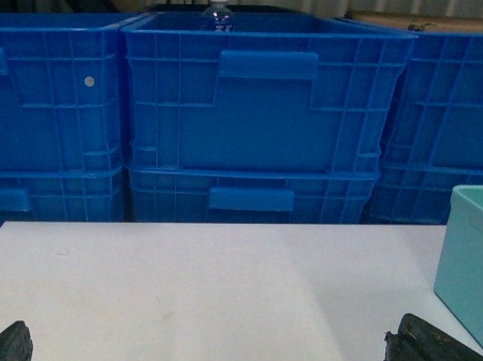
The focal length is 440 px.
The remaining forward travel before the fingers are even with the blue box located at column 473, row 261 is 9 in.
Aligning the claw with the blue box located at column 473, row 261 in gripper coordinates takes 9 in right and 5 in down.
